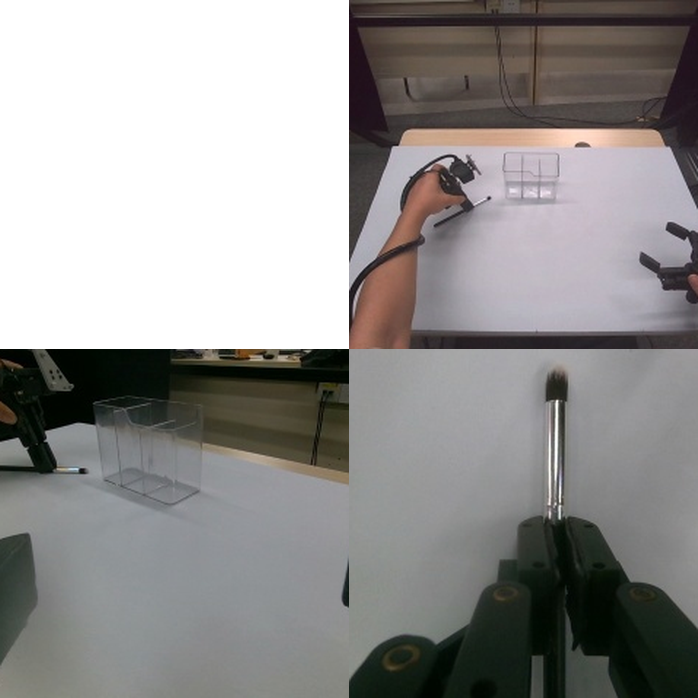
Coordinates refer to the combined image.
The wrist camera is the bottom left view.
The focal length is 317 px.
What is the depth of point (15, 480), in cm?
44.0
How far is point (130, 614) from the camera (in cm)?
22.1
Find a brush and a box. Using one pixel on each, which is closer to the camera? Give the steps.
Brush: pixel (15, 467), depth ~ 47.3 cm
Box: pixel (150, 448), depth ~ 34.0 cm
Compare the depths: 34.0 < 47.3
Closer: box
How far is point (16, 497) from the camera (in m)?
0.391
